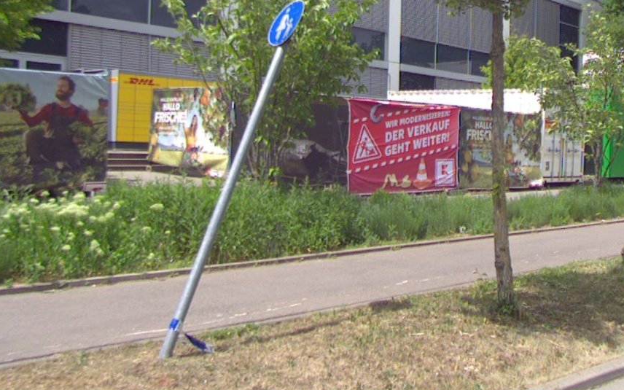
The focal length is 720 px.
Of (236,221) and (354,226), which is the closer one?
(236,221)

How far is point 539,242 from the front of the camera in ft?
31.7

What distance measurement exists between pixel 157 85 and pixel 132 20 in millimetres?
2129

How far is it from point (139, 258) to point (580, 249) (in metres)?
5.49

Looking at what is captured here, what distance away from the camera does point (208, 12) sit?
32.0ft

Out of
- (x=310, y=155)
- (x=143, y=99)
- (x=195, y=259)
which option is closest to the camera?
(x=195, y=259)

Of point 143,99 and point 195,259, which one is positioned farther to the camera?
point 143,99

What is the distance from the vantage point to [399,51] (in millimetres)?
28922

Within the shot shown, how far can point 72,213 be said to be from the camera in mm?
7227

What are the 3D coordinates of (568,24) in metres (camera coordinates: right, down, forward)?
(13.94, -8.90, 37.89)

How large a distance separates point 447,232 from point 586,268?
2720 mm

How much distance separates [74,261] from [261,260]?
1.90 m

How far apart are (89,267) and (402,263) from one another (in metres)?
3.28

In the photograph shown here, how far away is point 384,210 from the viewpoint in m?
9.82

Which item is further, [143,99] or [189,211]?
[143,99]

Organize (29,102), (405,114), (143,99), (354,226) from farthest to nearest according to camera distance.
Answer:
(143,99) → (405,114) → (29,102) → (354,226)

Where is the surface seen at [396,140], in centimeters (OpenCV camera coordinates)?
(194, -119, 1623)

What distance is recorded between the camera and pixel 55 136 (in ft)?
39.1

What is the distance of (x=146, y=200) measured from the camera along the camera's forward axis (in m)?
8.40

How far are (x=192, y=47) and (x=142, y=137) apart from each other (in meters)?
11.1

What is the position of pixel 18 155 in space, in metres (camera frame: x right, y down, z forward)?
(-4.52, -0.60, 11.61)

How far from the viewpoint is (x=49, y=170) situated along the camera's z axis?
11.9 meters

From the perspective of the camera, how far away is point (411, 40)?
29.6 meters
